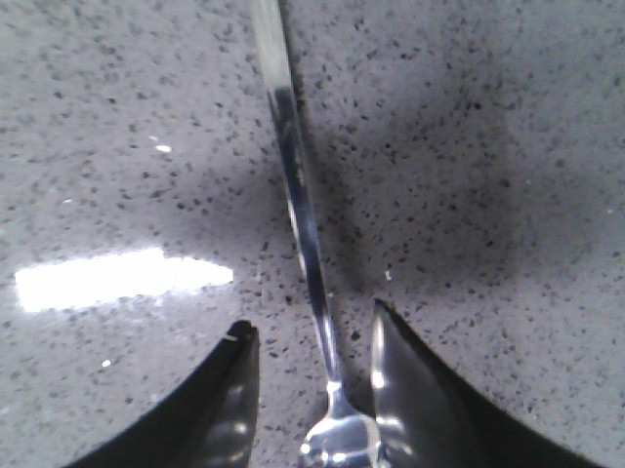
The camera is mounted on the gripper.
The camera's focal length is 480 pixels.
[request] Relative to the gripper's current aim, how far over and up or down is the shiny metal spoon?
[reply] Right 0.009 m, down 0.062 m
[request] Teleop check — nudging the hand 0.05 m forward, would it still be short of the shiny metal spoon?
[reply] No
